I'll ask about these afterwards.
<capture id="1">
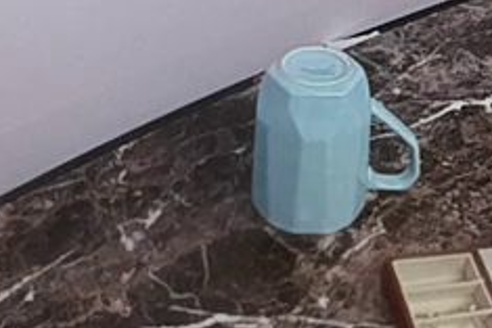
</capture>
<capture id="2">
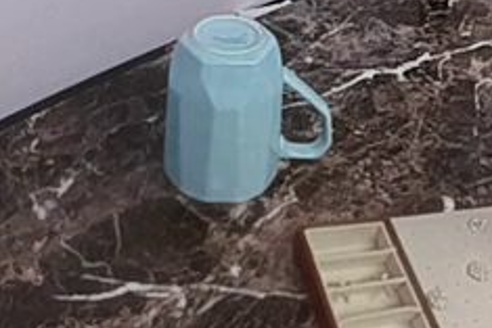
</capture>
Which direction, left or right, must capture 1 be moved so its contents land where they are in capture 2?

left

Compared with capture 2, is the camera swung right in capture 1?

no

